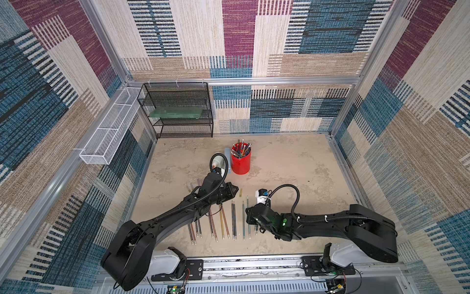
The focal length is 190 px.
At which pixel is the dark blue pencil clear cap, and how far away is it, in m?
(231, 201), 0.942 m
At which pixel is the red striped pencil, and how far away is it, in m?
(193, 237), 0.831 m
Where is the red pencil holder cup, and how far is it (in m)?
(240, 152), 0.964 m
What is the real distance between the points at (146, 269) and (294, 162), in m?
0.879
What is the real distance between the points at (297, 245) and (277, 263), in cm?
11.4
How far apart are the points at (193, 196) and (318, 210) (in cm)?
62.2
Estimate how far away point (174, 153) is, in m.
1.142
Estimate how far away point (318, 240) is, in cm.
82.4
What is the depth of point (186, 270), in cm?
74.5
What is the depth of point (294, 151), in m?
1.148
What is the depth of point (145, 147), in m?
1.153
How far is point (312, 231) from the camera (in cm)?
54.4
